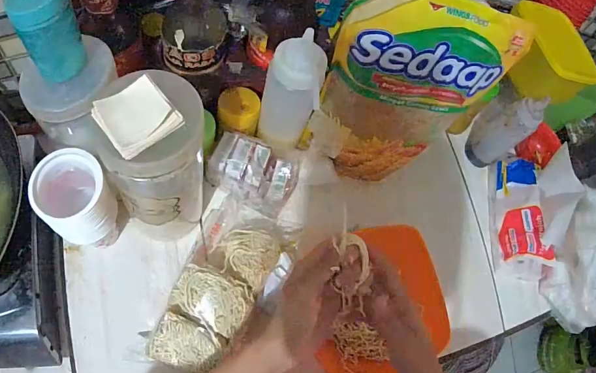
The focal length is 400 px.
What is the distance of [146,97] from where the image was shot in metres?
0.273

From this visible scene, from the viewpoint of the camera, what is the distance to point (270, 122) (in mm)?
459

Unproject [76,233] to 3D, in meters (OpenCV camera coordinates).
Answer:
(-0.201, 0.040, 0.324)

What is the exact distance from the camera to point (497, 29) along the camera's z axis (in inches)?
13.14

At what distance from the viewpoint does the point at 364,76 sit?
382mm

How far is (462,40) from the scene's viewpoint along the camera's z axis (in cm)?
34.5

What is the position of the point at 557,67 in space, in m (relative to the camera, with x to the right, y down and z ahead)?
(0.341, -0.159, 0.427)

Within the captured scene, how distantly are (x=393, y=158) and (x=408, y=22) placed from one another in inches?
7.62

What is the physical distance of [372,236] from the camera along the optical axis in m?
0.443

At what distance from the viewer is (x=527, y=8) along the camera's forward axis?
0.443 m

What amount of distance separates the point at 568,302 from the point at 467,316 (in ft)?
0.620

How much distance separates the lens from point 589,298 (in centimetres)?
48.2

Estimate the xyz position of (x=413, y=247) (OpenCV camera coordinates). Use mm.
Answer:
(137, 69, 455)

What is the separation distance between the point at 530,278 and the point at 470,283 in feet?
0.401

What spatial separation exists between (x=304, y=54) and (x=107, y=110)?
19.1 cm

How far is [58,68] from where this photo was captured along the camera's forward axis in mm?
283
